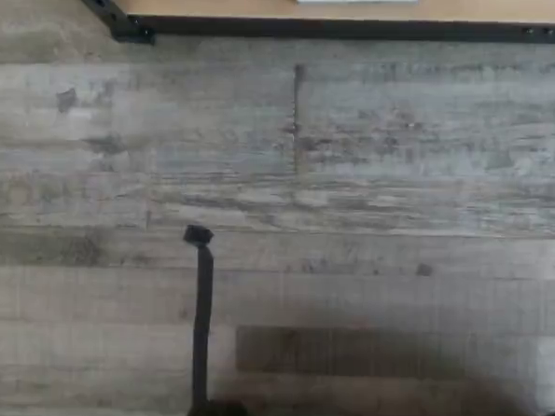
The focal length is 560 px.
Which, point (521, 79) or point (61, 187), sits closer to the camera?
point (521, 79)

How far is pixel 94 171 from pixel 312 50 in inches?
11.97

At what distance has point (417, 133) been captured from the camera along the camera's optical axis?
666 mm

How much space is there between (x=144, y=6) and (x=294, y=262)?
0.332m

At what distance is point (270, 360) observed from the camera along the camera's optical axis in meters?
0.681

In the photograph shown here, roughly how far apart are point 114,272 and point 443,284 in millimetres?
399

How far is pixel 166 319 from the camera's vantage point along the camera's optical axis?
2.270 feet

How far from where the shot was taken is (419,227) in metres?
0.665

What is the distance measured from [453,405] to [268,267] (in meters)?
0.273

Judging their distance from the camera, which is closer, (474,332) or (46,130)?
(474,332)

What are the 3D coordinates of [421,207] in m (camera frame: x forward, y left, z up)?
(0.664, -0.170, 0.001)

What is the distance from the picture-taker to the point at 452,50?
666 millimetres

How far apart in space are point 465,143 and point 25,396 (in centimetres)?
62.0

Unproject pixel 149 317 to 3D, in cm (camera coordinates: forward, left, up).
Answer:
(69.4, 15.8, -13.5)

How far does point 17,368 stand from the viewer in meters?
0.706

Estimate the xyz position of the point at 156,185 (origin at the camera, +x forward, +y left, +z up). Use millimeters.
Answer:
(692, 149, 28)

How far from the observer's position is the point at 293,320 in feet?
2.224

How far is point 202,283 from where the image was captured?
2.255 feet

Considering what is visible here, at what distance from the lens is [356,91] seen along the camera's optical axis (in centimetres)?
67.3

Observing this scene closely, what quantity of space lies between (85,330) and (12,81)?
0.322 m

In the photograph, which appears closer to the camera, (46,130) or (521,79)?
(521,79)
